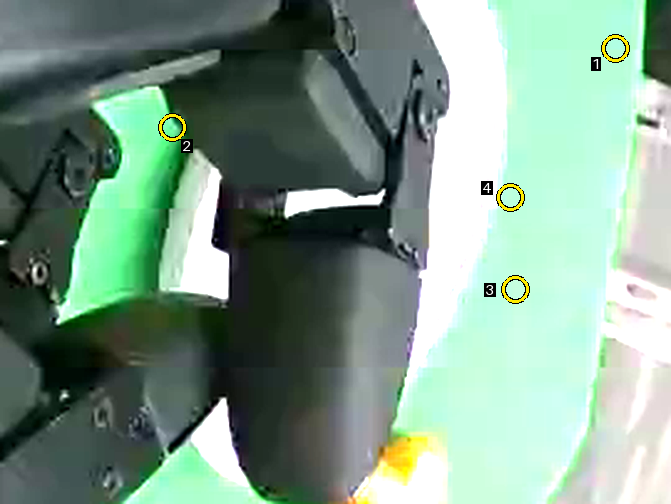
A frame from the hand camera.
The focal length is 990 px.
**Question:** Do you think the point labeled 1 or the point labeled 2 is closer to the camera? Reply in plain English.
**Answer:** Between the point labeled 2 and the point labeled 1, the nearer to the camera turns out to be the point labeled 2.

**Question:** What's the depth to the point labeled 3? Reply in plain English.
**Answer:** The camera is separated from the point labeled 3 by 60.4cm.

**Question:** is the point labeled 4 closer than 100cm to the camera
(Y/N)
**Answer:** Y

